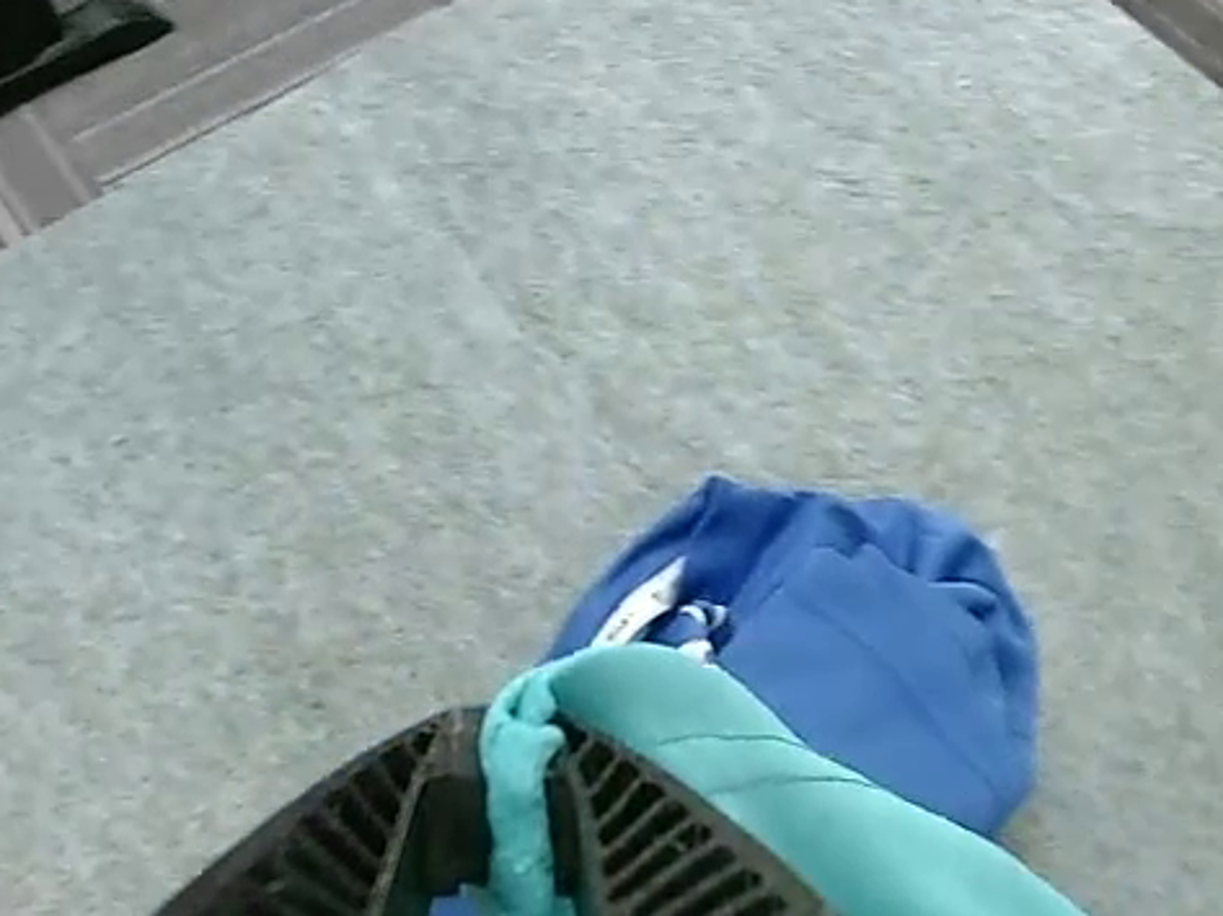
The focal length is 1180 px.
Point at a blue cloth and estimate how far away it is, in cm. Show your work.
Pixel: (870, 619)
Endpoints: (636, 541), (1034, 701)
Apparent size = sqrt((1034 - 636)^2 + (701 - 541)^2) = 429 px
Physical size: about 12.8 cm
Distance = focal length * physical size / apparent size = 1180 * 12.8 / 429 = 35.2 cm
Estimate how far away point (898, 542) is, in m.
0.370
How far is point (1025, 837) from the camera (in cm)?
36.0
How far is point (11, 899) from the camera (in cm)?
35.3
